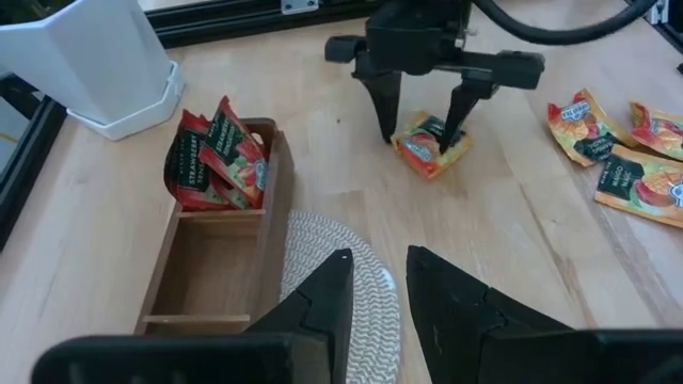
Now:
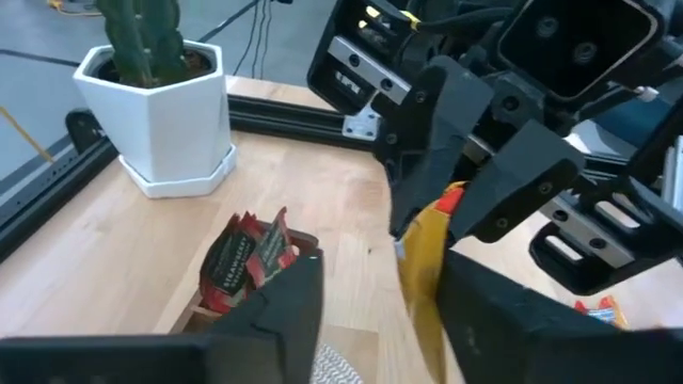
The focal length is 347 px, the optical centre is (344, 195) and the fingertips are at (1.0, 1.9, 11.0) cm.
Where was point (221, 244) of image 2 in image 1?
[176, 149]
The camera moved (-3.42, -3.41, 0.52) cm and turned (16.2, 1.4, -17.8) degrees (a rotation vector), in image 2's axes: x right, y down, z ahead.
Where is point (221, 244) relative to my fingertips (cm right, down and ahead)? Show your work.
Match in image 1: (176, 149)
Lens distortion: small
Corrected for the turn = (176, 149) rotated by (-16.2, -1.4, 17.8) degrees = (176, 196)
Disparity in y = 196 - 244 = -48 px
Pixels from centre = 196 - 195 = 1 px
Depth = (focal length * move down - pixels from centre * move ahead) / disparity = (347 * (-3.41) - 1 * 0.52) / (-48) = (-1183.27 - 0.52) / (-48) = -1183.79 / (-48) = 24.7 cm
Right of the camera = (x - centre x) * depth / focal length = (221 - 344) * 24.7 / 347 = -8.8 cm
Down from the camera = (y - centre y) * depth / focal length = (244 - 195) * 24.7 / 347 = 3.5 cm
From the fingertips = (right, down, depth) - fingertips = (-8.8, 3.5, 24.7) - (1.0, 1.9, 11.0) = (-9.8, 1.6, 13.7) cm
Between the fingers? no
